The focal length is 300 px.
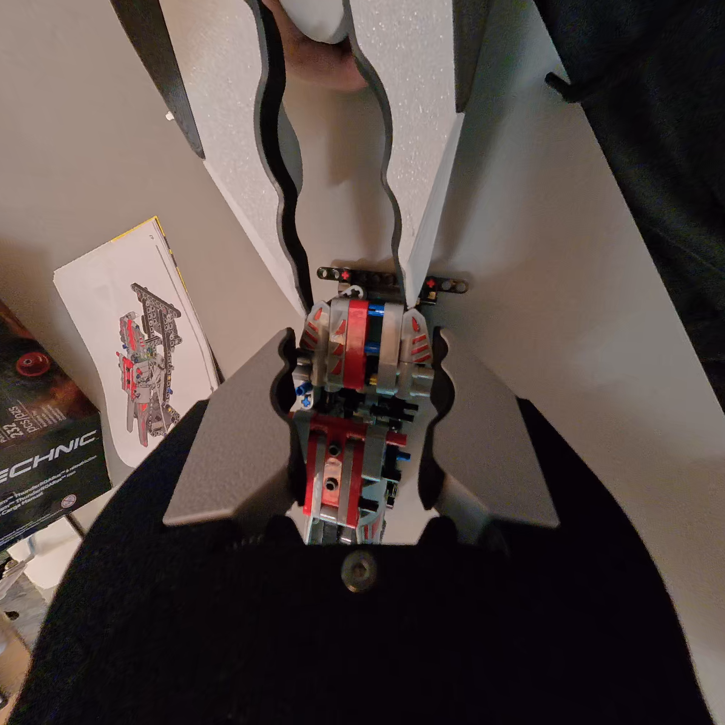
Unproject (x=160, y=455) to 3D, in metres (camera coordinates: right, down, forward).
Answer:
(-0.049, 0.023, 0.074)

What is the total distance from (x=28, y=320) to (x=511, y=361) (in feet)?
1.362

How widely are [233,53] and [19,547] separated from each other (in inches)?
23.55

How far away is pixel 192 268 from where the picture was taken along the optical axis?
22.3 cm

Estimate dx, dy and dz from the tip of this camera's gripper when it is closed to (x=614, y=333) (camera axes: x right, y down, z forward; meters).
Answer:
(0.135, -0.001, 0.011)

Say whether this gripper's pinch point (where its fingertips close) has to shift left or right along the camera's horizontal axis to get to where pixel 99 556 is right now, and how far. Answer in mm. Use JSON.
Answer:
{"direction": "left", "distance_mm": 48}

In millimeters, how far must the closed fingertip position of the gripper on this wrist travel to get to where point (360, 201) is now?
86

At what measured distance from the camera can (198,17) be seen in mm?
79

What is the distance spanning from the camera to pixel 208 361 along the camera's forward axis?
0.237 meters

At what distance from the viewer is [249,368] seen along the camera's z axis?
0.105m

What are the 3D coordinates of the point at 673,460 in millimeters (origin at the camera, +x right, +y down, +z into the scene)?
(175, 55, 171)

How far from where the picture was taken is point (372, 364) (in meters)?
0.136

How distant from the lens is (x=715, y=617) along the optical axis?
0.187m

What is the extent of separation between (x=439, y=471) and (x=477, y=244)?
0.142 metres

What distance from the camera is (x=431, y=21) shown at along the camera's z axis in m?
0.076

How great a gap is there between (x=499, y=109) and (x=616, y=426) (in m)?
0.182

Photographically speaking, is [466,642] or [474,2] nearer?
[466,642]

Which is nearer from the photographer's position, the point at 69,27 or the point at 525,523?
the point at 525,523

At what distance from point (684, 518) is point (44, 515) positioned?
18.66 inches

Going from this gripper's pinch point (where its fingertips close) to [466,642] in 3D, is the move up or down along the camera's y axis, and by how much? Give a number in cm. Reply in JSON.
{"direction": "down", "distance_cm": 5.4}

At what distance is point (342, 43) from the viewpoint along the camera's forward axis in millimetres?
125

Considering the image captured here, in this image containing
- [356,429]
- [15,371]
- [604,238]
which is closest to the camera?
[356,429]

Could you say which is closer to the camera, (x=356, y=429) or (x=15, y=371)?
(x=356, y=429)

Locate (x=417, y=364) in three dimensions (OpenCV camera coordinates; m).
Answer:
(0.023, 0.001, 0.128)

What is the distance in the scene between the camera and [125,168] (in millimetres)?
216

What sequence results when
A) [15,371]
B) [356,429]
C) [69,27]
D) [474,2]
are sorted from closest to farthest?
1. [474,2]
2. [356,429]
3. [69,27]
4. [15,371]

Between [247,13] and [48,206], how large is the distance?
0.279 m
